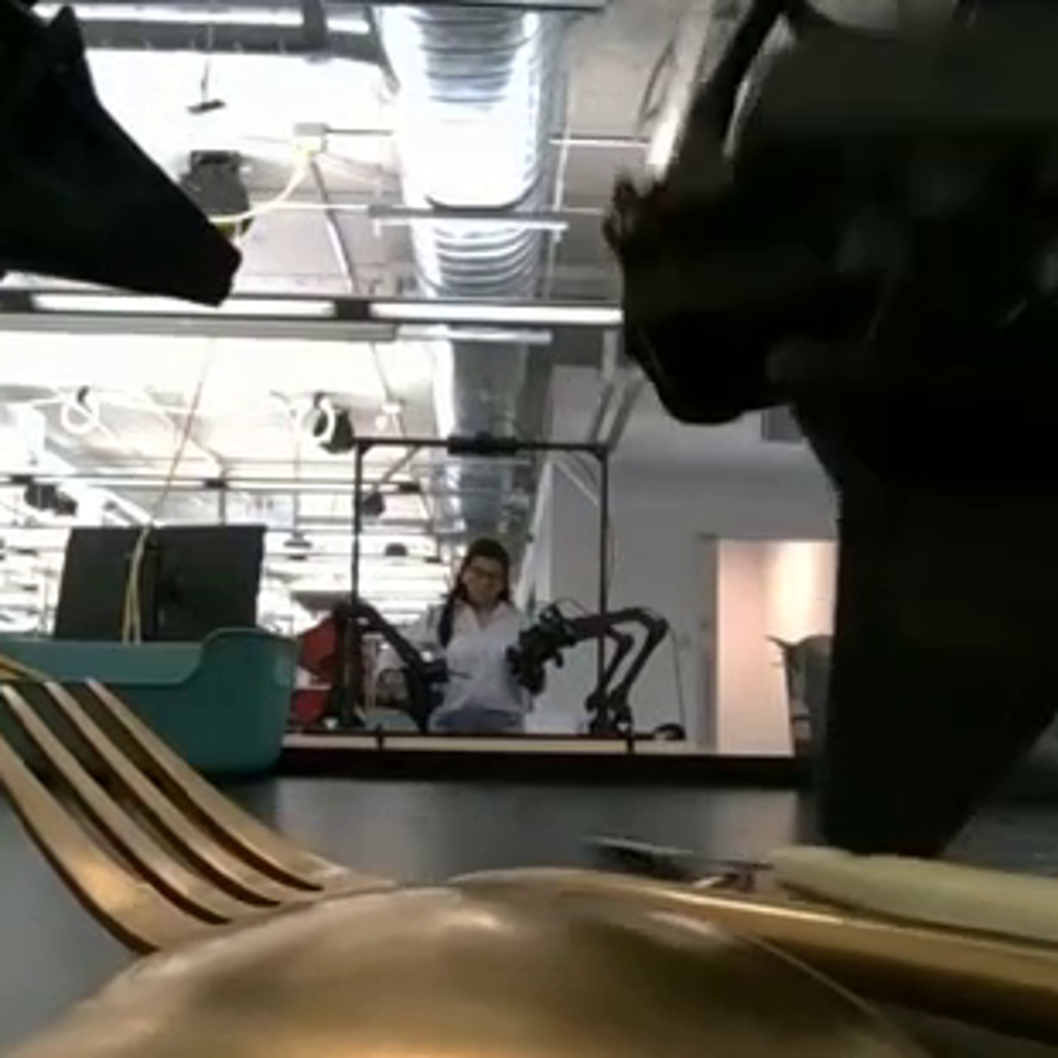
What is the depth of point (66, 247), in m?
0.361
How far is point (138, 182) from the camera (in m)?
0.323
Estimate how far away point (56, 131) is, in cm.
31.5
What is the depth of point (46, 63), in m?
0.294
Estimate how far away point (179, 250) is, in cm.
33.3
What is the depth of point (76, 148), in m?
0.317
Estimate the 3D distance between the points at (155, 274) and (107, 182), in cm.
4.8
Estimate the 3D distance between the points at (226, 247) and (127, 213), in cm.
3.0
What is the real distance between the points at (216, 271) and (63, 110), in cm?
5.8
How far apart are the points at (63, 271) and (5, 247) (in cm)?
1.8
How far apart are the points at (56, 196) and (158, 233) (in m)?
0.029
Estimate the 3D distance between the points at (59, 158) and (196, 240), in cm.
4.2
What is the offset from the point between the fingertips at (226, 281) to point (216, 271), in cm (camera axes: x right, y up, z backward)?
0.2, -0.3, 2.0
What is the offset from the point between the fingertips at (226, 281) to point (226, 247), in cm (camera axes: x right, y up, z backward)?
0.5, 0.5, 1.9
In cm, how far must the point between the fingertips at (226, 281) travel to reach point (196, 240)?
2.5
